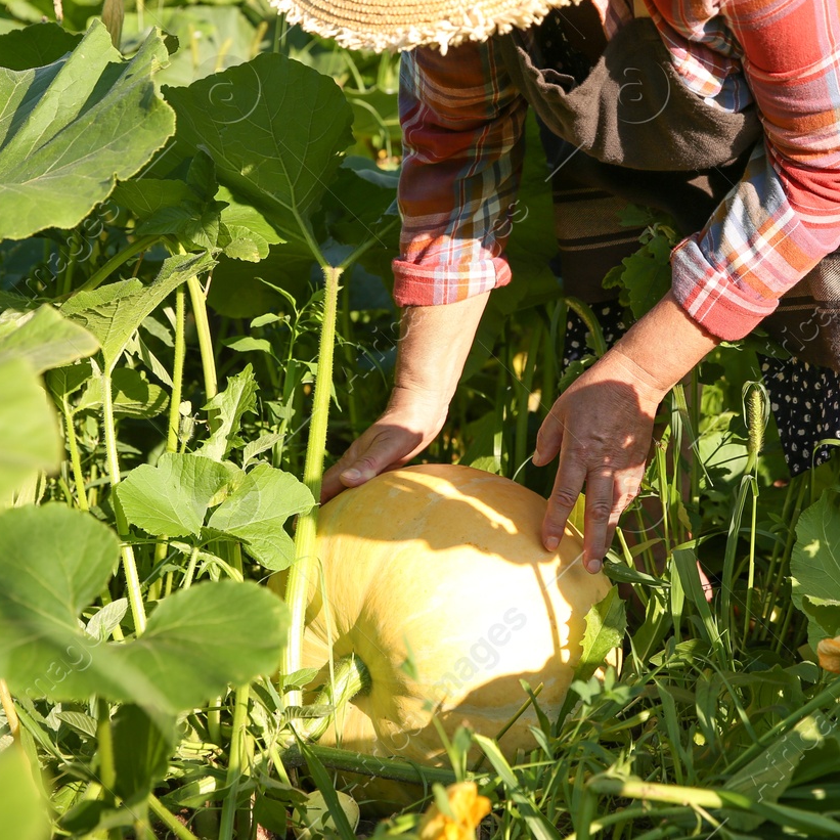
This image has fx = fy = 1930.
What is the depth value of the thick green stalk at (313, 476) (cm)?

169 centimetres

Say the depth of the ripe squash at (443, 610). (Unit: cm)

161 centimetres

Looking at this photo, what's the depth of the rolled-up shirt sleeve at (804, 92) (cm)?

153 centimetres

